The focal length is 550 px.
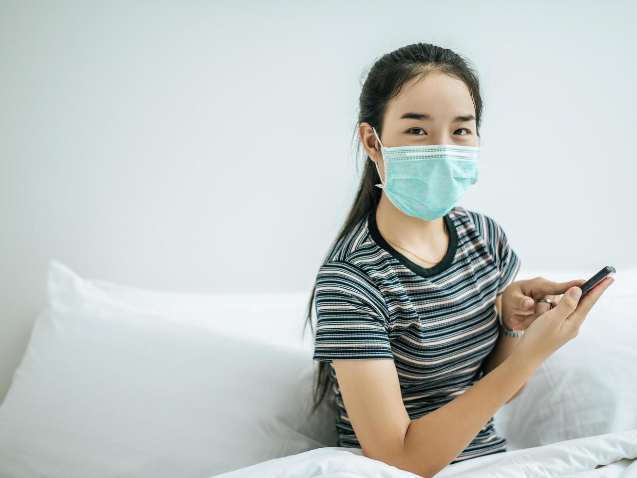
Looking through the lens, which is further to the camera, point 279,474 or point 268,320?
point 268,320

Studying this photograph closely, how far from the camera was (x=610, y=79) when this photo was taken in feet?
4.66

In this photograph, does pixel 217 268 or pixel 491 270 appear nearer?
pixel 491 270

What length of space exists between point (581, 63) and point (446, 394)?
943mm

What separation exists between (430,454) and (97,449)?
61 cm

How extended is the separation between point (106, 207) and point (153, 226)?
131 millimetres

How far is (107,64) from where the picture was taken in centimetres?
136

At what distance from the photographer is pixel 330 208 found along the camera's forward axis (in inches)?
58.6

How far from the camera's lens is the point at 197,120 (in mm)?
1417

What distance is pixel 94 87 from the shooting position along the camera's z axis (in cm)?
137

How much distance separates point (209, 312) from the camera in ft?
4.33

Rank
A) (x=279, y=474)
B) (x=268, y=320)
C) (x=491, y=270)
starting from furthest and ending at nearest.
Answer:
(x=268, y=320) → (x=491, y=270) → (x=279, y=474)

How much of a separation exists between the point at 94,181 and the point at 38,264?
0.88ft

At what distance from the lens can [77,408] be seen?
1064 millimetres

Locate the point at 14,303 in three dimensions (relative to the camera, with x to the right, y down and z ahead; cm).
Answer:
(-80, 17, 143)

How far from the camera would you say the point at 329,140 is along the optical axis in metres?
1.45

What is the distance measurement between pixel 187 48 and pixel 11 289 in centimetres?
78

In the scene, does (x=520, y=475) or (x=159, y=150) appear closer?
(x=520, y=475)

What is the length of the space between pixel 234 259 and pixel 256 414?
1.69ft

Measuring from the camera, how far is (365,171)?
3.44 feet

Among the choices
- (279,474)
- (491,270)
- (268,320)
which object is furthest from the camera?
(268,320)

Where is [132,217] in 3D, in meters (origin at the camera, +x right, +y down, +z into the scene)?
(-0.49, -0.06, 1.44)

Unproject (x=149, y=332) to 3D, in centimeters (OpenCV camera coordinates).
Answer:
(-37, 20, 119)
